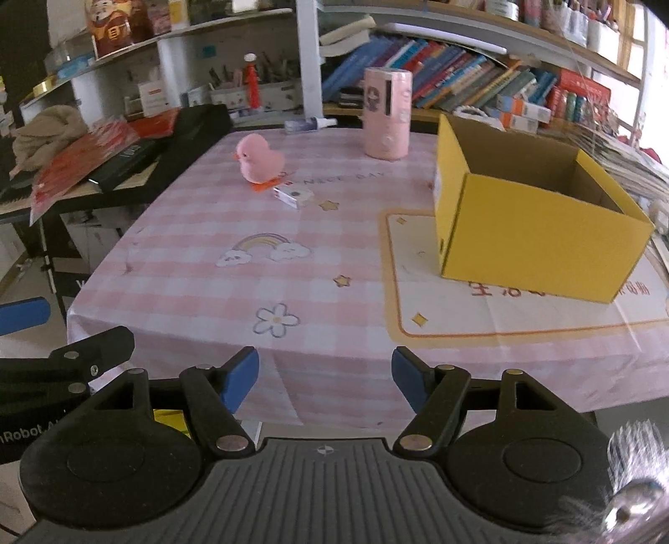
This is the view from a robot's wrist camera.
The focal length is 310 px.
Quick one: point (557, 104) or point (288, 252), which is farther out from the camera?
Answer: Point (557, 104)
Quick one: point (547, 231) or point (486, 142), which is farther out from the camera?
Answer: Point (486, 142)
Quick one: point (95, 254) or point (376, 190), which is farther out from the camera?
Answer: Point (95, 254)
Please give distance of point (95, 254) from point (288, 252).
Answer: 49.9 inches
